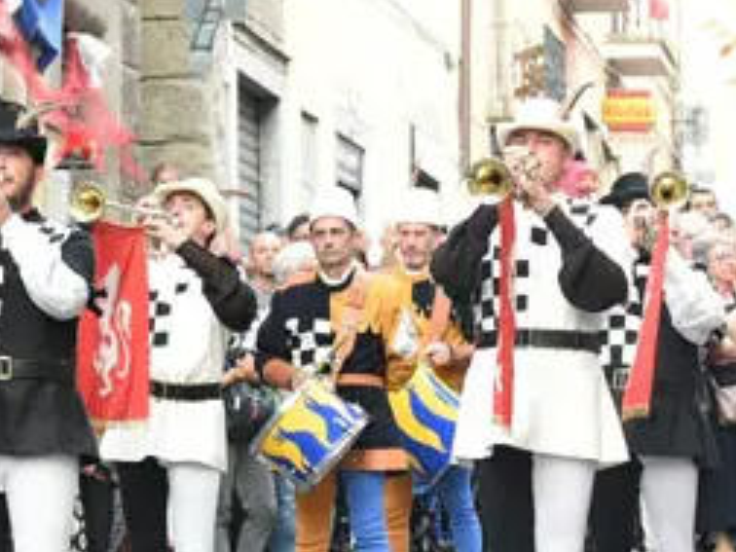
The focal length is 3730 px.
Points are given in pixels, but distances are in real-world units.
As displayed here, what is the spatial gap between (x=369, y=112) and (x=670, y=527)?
2101cm

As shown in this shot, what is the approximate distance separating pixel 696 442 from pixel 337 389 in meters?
2.95

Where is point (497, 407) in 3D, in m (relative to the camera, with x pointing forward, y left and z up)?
(11.05, -0.38, -0.39)

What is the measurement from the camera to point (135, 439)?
41.4 ft

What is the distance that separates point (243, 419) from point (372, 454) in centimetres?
408

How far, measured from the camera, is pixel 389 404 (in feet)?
51.3

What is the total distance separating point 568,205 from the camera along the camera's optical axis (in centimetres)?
1125

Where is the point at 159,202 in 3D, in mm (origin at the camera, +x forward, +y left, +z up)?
(12589, 700, 245)

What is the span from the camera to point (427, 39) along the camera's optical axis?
3658 cm

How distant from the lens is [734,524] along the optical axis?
2114cm

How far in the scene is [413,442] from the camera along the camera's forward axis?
15.5 m

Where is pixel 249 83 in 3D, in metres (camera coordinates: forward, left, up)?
(28.73, 0.91, 1.48)

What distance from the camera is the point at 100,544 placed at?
18.7m

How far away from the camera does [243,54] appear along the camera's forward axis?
28.4 meters

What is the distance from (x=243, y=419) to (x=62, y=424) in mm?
8379

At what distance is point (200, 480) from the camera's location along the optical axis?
13.2 metres
